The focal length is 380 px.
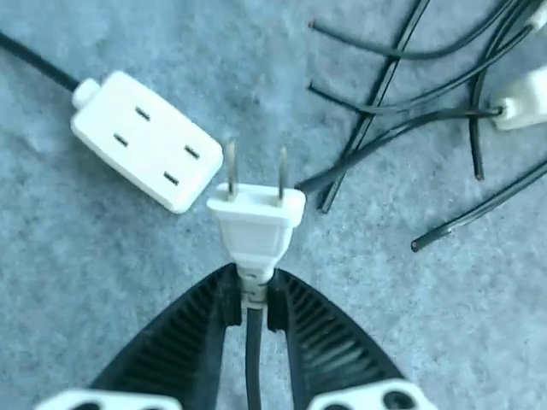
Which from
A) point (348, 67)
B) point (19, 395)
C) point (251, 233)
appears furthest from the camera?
point (348, 67)

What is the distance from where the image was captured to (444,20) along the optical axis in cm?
18.5

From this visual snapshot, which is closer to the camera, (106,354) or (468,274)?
(106,354)

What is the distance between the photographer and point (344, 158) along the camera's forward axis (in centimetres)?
17.0

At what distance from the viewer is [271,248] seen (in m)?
0.111

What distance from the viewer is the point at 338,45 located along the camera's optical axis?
0.567 feet

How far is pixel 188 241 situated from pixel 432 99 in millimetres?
129

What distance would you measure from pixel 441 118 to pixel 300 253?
92 mm

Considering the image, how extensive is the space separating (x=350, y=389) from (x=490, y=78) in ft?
0.568

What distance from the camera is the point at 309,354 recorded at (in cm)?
9.0

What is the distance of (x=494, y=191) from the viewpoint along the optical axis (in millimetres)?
187

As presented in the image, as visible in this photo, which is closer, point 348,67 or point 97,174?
point 97,174

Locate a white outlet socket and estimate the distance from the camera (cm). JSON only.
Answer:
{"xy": [146, 141], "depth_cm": 13.6}

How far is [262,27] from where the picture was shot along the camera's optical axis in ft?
0.544

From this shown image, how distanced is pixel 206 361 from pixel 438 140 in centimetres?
14.5

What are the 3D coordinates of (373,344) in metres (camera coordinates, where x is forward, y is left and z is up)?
(0.091, -0.021, -0.033)

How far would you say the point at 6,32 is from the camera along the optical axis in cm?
14.6

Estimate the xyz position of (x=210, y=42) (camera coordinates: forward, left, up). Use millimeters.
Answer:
(161, 30, 68)
